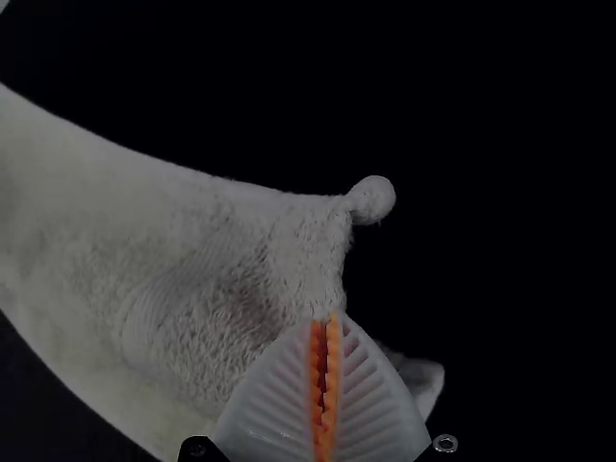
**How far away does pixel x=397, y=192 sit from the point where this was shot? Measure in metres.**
Approximately 0.246 metres.

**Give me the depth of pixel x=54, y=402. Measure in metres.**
Roughly 0.274 metres from the viewpoint.

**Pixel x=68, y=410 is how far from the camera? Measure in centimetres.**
26.8 centimetres.

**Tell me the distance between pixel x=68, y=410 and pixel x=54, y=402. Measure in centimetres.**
roughly 1.5 centimetres

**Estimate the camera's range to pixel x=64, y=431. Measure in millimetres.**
264 millimetres.

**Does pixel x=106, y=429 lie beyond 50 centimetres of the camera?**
No.

